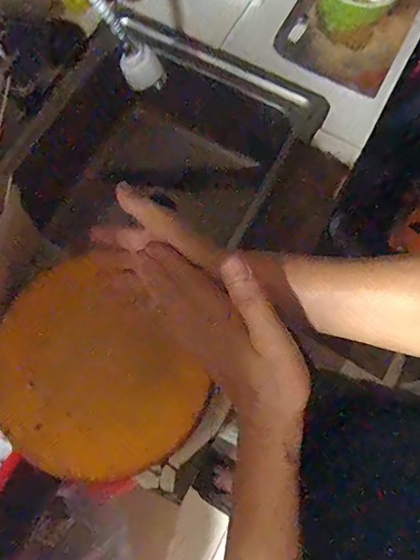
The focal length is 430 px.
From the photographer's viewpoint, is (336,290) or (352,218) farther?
(352,218)

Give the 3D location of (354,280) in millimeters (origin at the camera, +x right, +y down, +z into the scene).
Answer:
(112, 1, 338)

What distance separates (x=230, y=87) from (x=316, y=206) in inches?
9.92

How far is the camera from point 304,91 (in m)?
0.742

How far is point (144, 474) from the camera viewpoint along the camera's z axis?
1.777 ft

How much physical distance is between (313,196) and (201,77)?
28.1 centimetres

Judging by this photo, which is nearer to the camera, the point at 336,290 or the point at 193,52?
the point at 336,290

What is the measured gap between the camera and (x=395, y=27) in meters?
0.754

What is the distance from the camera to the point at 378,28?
0.756 meters

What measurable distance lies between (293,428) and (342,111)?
59.6 cm

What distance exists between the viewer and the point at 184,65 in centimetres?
75.0

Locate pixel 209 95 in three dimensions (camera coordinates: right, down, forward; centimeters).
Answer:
(0.0, -31.9, 76.0)

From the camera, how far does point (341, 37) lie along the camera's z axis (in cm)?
75.0

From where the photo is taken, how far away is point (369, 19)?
2.473 feet

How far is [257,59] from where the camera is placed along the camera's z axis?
760mm

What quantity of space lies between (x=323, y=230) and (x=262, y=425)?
0.529 meters

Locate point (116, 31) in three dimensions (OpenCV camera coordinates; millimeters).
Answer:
(-111, -294, 519)

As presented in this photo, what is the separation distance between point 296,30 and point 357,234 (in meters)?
0.364

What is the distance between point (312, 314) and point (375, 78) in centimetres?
58.7

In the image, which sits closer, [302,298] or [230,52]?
[302,298]

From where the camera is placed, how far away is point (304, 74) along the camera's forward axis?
2.458 ft
